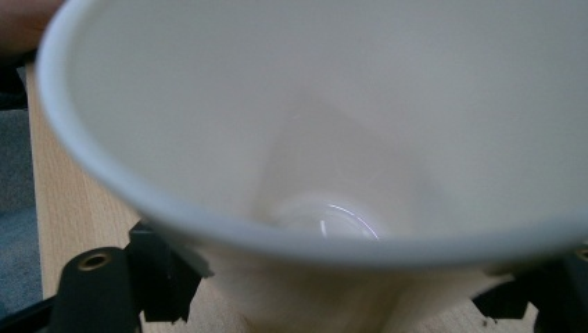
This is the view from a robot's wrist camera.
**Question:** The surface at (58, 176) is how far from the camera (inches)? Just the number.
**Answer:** 6.0

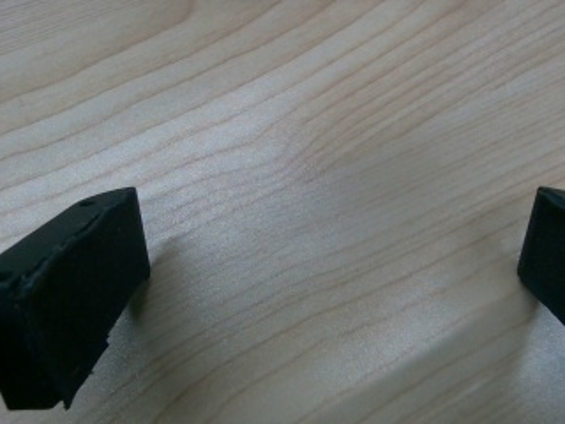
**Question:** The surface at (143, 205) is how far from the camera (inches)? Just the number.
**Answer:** 4.4

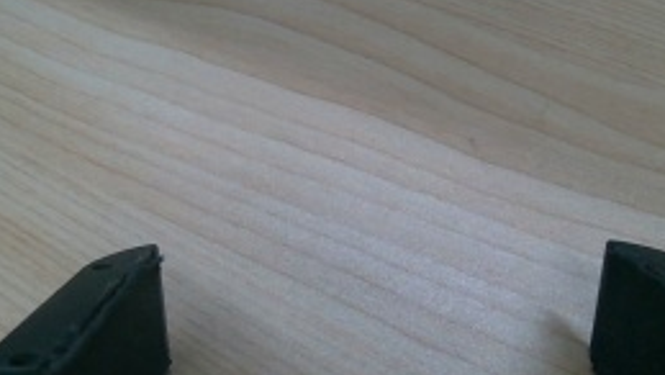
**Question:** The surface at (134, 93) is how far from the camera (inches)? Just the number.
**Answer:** 5.4

